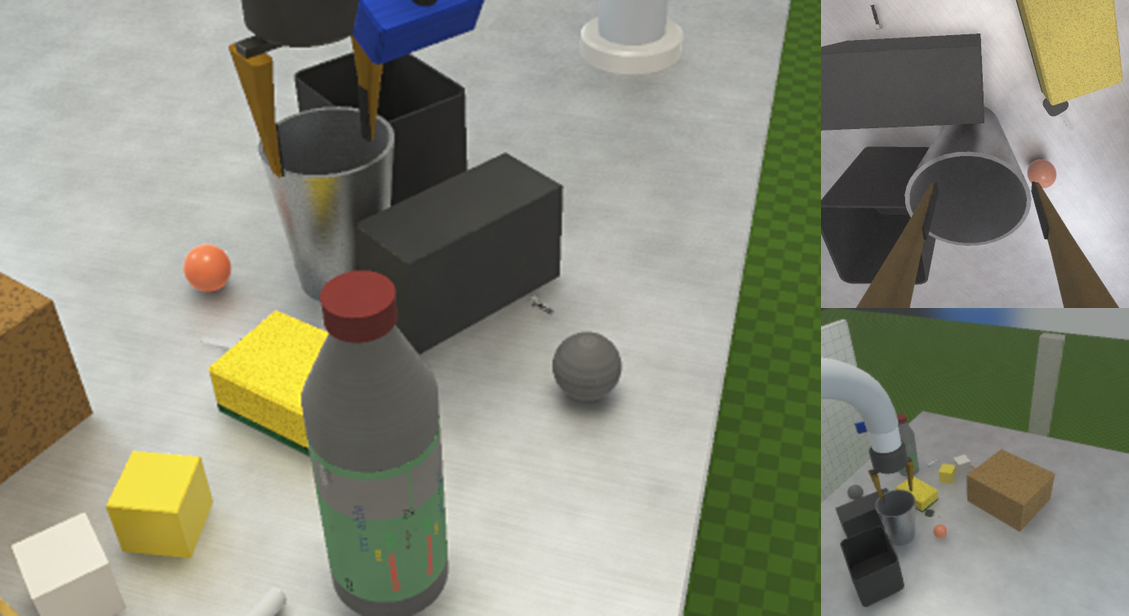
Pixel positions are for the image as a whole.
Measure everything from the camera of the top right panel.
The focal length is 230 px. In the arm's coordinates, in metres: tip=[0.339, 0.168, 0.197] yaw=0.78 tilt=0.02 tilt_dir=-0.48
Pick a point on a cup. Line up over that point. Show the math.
Cup: at (971, 184)
Where the gripper would land: (983, 117)
Gap right in the image ≈ -0.012 m
Gap up in the image ≈ -0.047 m
Image right, in the arm's axes = (cos(yaw), sin(yaw)) = (cos(0.78), sin(0.78)) = (0.711, 0.703)
Image up, in the arm's axes = (-sin(yaw), cos(yaw)) = (-0.703, 0.711)
Move = gap right × image right + gap up × image up = -0.012 × (0.711, 0.703) + (-0.047) × (-0.703, 0.711) = (0.025, -0.042) m
Target = tip + move = (0.339, 0.168) + (0.025, -0.042) = (0.364, 0.126) m
Distance to move = √(0.025² + (-0.042)²) = 0.049 m
Lined up before the move (within 0.02 m)? 0.049 ≥ 0.02, so no
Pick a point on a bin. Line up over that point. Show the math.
Bin: at (870, 228)
Where the gripper would land: (983, 117)
Gap right in the image ≈ -0.139 m
Gap up in the image ≈ -0.137 m
Image right, in the arm's axes = (cos(yaw), sin(yaw)) = (cos(0.78), sin(0.78)) = (0.711, 0.703)
Image up, in the arm's axes = (-sin(yaw), cos(yaw)) = (-0.703, 0.711)
Move = gap right × image right + gap up × image up = -0.139 × (0.711, 0.703) + (-0.137) × (-0.703, 0.711) = (-0.003, -0.195) m
Target = tip + move = (0.339, 0.168) + (-0.003, -0.195) = (0.336, -0.027) m
Distance to move = √((-0.003)² + (-0.195)²) = 0.195 m
Lined up before the move (within 0.02 m)? 0.195 ≥ 0.02, so no
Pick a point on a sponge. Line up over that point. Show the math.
Sponge: at (1072, 31)
Where the gripper would land: (983, 117)
Gap right in the image ≈ 0.069 m
Gap up in the image ≈ 0.087 m
Image right, in the arm's axes = (cos(yaw), sin(yaw)) = (cos(0.78), sin(0.78)) = (0.711, 0.703)
Image up, in the arm's axes = (-sin(yaw), cos(yaw)) = (-0.703, 0.711)
Move = gap right × image right + gap up × image up = 0.069 × (0.711, 0.703) + 0.087 × (-0.703, 0.711) = (-0.012, 0.110) m
Target = tip + move = (0.339, 0.168) + (-0.012, 0.110) = (0.327, 0.278) m
Distance to move = √((-0.012)² + 0.110²) = 0.111 m
Lined up before the move (within 0.02 m)? 0.111 ≥ 0.02, so no
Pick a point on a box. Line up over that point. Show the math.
Box: at (893, 82)
Where the gripper would land: (983, 117)
Gap right in the image ≈ -0.059 m
Gap up in the image ≈ 0.060 m
Image right, in the arm's axes = (cos(yaw), sin(yaw)) = (cos(0.78), sin(0.78)) = (0.711, 0.703)
Image up, in the arm's axes = (-sin(yaw), cos(yaw)) = (-0.703, 0.711)
Move = gap right × image right + gap up × image up = -0.059 × (0.711, 0.703) + 0.060 × (-0.703, 0.711) = (-0.084, 0.001) m
Target = tip + move = (0.339, 0.168) + (-0.084, 0.001) = (0.255, 0.169) m
Distance to move = √((-0.084)² + 0.001²) = 0.084 m
Lined up before the move (within 0.02 m)? 0.084 ≥ 0.02, so no
